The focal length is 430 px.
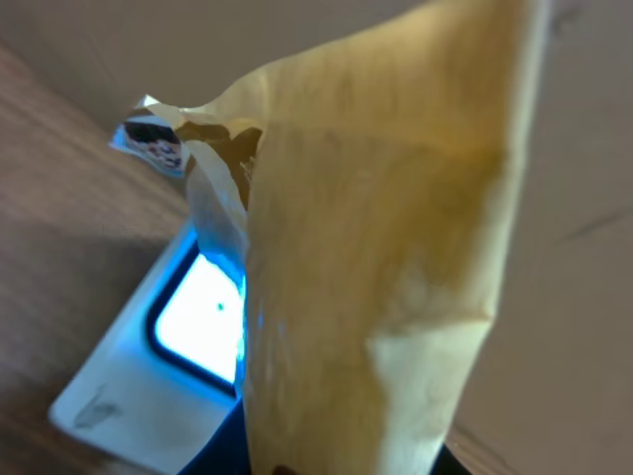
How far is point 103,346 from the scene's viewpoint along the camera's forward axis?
0.556 ft

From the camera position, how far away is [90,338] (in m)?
0.22

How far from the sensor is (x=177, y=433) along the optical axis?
185 mm

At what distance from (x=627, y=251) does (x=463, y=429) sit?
0.688ft

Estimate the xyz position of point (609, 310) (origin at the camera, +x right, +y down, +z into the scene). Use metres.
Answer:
(0.177, 0.044, 0.249)

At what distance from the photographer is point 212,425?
0.600ft

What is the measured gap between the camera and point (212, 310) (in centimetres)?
19.0

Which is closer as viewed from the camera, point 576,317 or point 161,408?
point 161,408

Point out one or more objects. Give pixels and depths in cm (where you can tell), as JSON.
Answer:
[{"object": "tan packet", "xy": [379, 238]}, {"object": "scanner", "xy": [201, 323], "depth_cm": 18.7}]

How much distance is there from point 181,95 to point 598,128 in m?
0.23

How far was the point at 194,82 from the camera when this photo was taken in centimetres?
26.0

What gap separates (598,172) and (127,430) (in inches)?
9.81

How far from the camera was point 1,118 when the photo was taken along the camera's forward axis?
0.823 ft

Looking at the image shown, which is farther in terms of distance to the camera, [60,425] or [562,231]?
[562,231]

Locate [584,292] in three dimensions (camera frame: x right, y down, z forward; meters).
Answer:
(0.160, 0.033, 0.248)

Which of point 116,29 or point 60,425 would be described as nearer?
point 60,425

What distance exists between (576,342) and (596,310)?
32 mm

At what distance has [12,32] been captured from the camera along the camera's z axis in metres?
0.28
